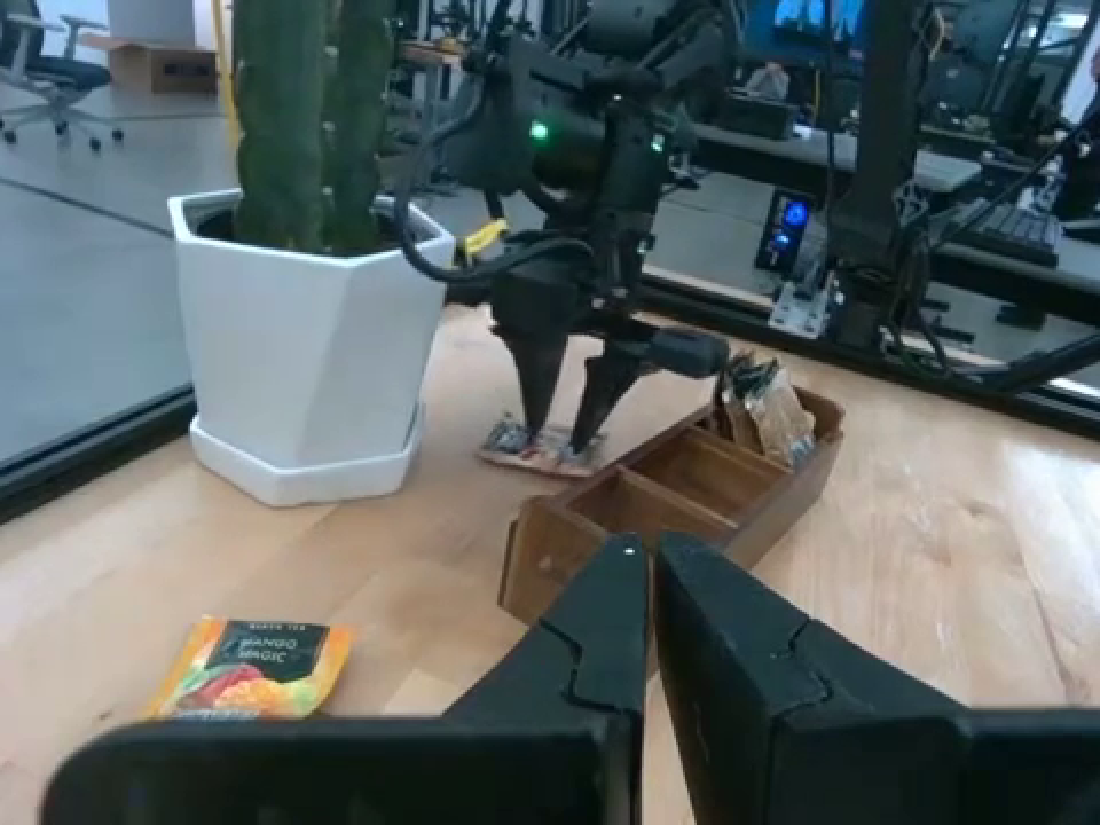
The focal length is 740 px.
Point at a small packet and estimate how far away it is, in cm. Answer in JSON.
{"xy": [255, 672], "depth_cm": 28.6}
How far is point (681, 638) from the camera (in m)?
0.087
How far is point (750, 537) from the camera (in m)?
0.374
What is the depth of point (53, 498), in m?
0.365
